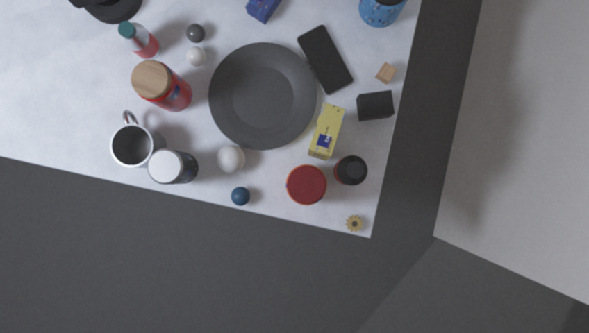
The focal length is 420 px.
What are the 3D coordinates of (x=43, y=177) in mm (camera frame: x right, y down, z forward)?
(-922, 40, 1554)

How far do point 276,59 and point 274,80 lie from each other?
4.4 centimetres

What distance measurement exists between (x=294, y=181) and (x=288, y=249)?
811 mm

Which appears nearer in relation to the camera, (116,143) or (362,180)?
(362,180)

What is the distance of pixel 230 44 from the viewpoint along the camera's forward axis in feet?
2.929

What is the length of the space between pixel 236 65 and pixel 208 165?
8.53 inches

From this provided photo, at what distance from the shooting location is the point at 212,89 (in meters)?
0.876

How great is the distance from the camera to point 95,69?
0.898m

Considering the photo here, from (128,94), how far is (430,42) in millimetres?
1099

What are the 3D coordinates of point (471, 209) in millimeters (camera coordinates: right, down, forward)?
(514, 126, 1230)

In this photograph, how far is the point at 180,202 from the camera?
1.540 metres

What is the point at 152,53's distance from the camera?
0.865 metres

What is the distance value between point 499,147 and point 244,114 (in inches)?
27.67

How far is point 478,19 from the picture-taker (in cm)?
152.9

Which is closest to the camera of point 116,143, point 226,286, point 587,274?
point 587,274

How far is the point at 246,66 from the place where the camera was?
2.899 feet

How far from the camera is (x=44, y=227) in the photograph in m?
1.549

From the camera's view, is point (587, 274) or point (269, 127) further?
point (269, 127)

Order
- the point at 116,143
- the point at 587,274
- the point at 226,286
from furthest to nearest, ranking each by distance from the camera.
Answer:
1. the point at 226,286
2. the point at 116,143
3. the point at 587,274

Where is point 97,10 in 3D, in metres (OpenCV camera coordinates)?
(-0.403, -0.320, 0.866)

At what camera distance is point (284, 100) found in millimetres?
882

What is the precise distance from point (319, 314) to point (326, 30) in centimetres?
103.3

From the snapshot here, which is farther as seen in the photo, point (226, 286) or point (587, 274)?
point (226, 286)
